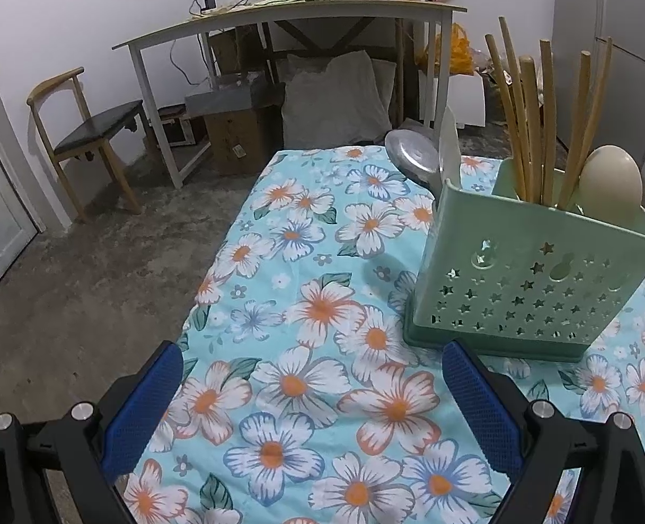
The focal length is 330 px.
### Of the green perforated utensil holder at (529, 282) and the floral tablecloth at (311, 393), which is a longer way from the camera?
the floral tablecloth

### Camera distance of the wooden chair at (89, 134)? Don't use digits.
one hundred two centimetres

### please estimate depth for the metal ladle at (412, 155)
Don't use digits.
twenty-two centimetres

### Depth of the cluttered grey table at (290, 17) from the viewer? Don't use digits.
seventy-six centimetres

